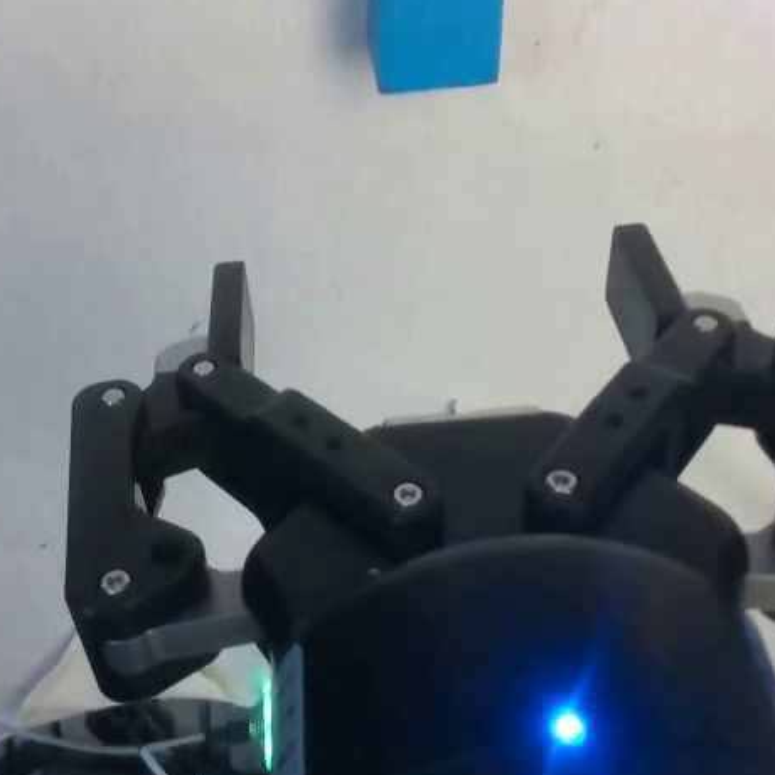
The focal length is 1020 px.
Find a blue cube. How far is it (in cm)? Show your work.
Location: (437, 41)
Endpoints: (371, 42), (501, 42)
Size in the image = 501 − 371 = 130 px
True size ≈ 5.1 cm
Depth = focal length × true size ÷ size in the image = 1020 × 5.1 ÷ 130 = 40.0 cm
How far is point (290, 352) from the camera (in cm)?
57.8
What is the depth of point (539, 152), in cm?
49.8
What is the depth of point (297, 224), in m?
0.52
